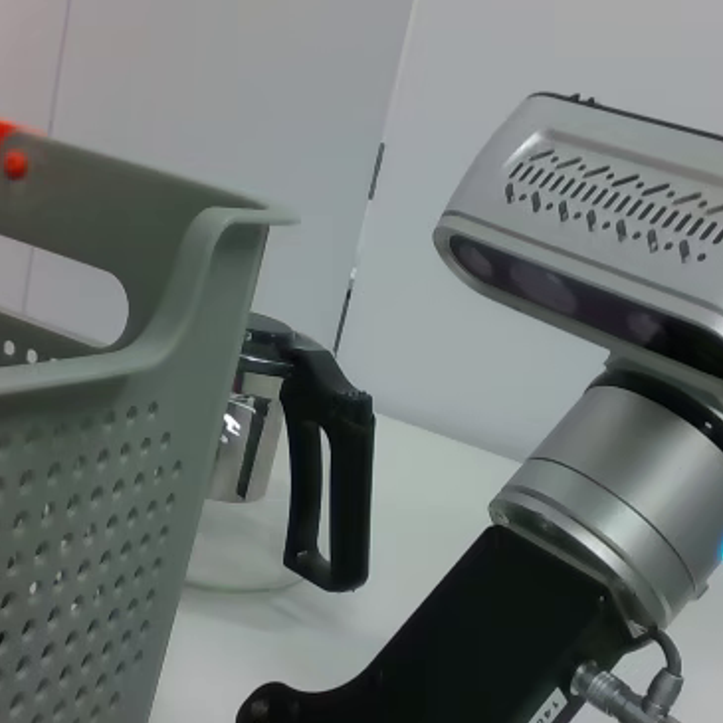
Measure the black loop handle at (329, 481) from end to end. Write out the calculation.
True size ~ 11.0 cm
Edges: (328, 351), (331, 590)
Size in the image = sqrt((331 - 328)**2 + (590 - 351)**2) = 239 px
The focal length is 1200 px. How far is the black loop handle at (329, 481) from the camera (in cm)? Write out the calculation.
Distance = focal length * true size / size in the image = 1200 * 11.0 / 239 = 55.2 cm
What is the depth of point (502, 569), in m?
0.314
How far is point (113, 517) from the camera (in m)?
0.322
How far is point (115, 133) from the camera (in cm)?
66.0
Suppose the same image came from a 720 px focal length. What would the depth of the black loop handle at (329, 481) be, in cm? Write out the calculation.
Distance = focal length * true size / size in the image = 720 * 11.0 / 239 = 33.1 cm
